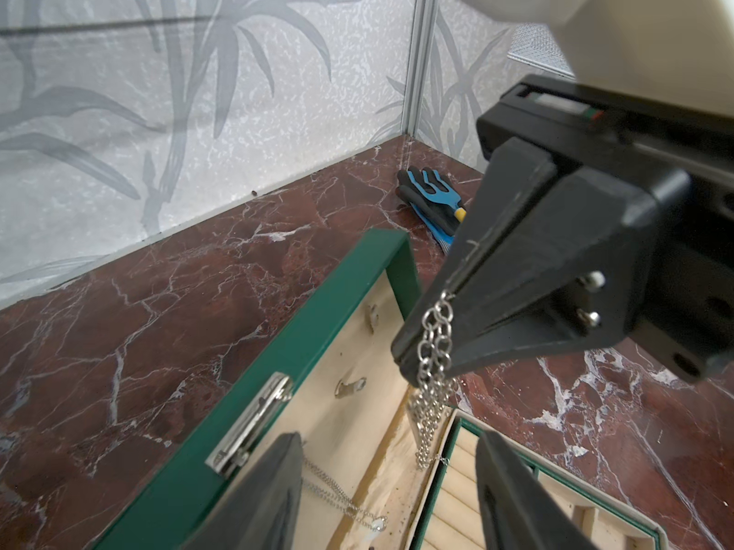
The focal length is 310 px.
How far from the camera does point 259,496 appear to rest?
0.232 feet

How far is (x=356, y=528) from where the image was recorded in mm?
187

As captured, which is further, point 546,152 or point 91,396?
point 91,396

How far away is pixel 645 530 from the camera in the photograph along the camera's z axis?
0.710 feet

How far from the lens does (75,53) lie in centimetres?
34.9

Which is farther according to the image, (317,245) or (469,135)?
(469,135)

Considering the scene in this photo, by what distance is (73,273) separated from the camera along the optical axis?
1.384 ft

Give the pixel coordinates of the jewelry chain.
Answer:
[429, 395]

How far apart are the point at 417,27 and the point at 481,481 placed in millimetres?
806

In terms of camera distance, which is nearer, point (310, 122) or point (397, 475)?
point (397, 475)

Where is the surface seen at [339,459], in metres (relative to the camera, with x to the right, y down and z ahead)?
(-0.015, 0.101, 0.181)

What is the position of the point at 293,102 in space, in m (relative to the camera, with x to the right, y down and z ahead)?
(-0.128, -0.286, 0.556)

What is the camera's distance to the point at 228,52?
1.472 feet

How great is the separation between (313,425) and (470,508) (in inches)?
6.00

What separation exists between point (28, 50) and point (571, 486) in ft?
2.048

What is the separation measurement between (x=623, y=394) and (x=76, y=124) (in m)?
0.699

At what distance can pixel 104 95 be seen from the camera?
38.1cm

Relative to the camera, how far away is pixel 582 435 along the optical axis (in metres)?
0.311
